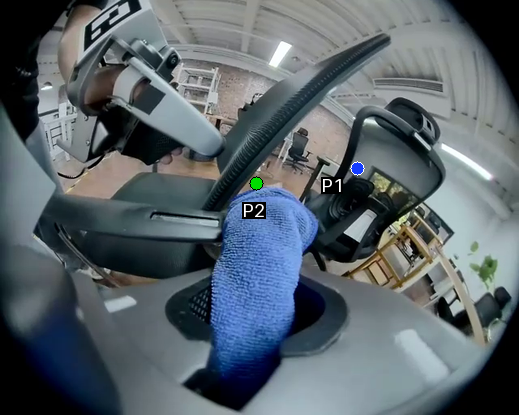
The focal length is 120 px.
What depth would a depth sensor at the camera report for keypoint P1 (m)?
0.42 m from the camera.
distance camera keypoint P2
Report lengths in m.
I'd say 1.87 m.
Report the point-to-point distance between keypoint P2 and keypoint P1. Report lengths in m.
They're about 1.52 m apart.
